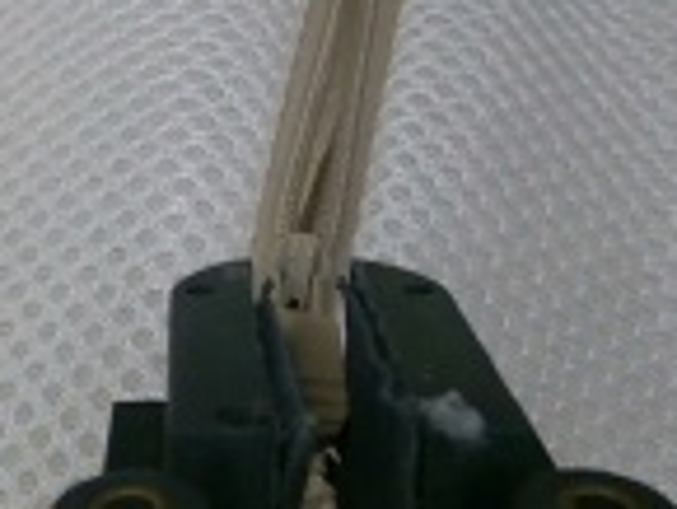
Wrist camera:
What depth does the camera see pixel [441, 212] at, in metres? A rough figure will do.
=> 0.15 m
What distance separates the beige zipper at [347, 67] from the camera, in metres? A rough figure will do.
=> 0.16 m
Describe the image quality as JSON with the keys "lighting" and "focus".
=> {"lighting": "dim", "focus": "blurry"}
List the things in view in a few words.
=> Dark gripper, beige zipper, whitish mesh-patterned material
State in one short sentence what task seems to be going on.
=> The gripper seems to be pulling on a zipper.
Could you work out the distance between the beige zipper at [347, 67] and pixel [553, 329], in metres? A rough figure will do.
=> 0.05 m
